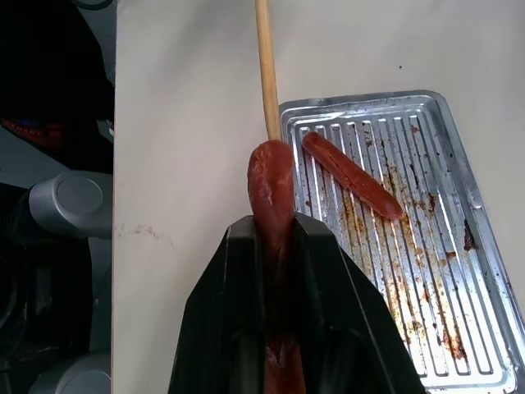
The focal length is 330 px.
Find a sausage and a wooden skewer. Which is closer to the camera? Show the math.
Sausage: at (347, 172), depth: about 23.7 cm
Wooden skewer: at (271, 103), depth: about 11.4 cm
Depths: 11.4 < 23.7
Closer to the camera: wooden skewer
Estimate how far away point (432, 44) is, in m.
0.283
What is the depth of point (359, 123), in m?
0.261
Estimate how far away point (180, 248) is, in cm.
25.7
